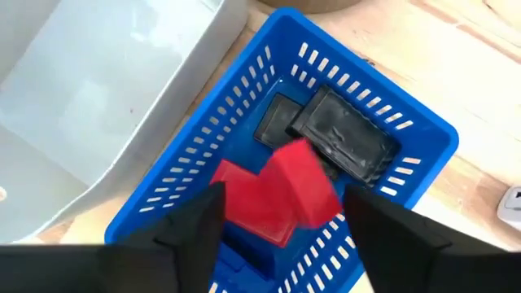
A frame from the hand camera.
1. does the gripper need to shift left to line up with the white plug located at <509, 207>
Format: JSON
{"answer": false}
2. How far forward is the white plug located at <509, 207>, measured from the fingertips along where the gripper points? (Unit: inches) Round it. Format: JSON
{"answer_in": 2}
